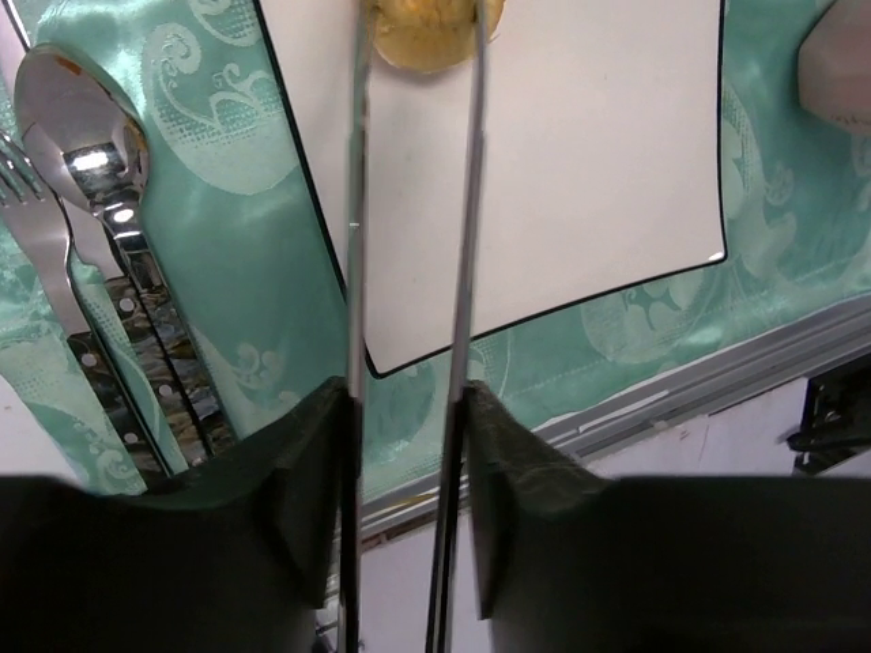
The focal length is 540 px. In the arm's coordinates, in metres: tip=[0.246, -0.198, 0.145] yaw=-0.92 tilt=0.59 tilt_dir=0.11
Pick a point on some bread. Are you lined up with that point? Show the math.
Bread: pixel (425, 27)
Going straight down, the gripper lands at: (335, 277)
Offset right in the picture ≈ 0.033 m
Offset up in the picture ≈ 0.102 m
Picture right, in the arm's axes = (cos(yaw), sin(yaw)) = (cos(-0.92), sin(-0.92)) = (0.606, -0.796)
Picture up, in the arm's axes = (-sin(yaw), cos(yaw)) = (0.796, 0.606)
Move = offset right * picture right + offset up * picture up = 0.033 * (0.606, -0.796) + 0.102 * (0.796, 0.606) = (0.101, 0.036) m
New position = tip + move = (0.246, -0.198) + (0.101, 0.036) = (0.347, -0.162) m
Length of the move = sqrt(0.101^2 + 0.036^2) = 0.107 m
Lined up (within 0.02 m)? 0.107 >= 0.02, so no
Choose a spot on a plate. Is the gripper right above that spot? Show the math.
Plate: pixel (572, 163)
Going straight down, the gripper lands at: (335, 277)
Offset right in the picture ≈ 0.123 m
Offset up in the picture ≈ 0.049 m
Picture right, in the arm's axes = (cos(yaw), sin(yaw)) = (cos(-0.92), sin(-0.92)) = (0.606, -0.796)
Picture up, in the arm's axes = (-sin(yaw), cos(yaw)) = (0.796, 0.606)
Move = offset right * picture right + offset up * picture up = 0.123 * (0.606, -0.796) + 0.049 * (0.796, 0.606) = (0.114, -0.068) m
New position = tip + move = (0.246, -0.198) + (0.114, -0.068) = (0.360, -0.266) m
Length of the move = sqrt(0.114^2 + (-0.068)^2) = 0.133 m
Lined up (within 0.02 m)? 0.133 >= 0.02, so no
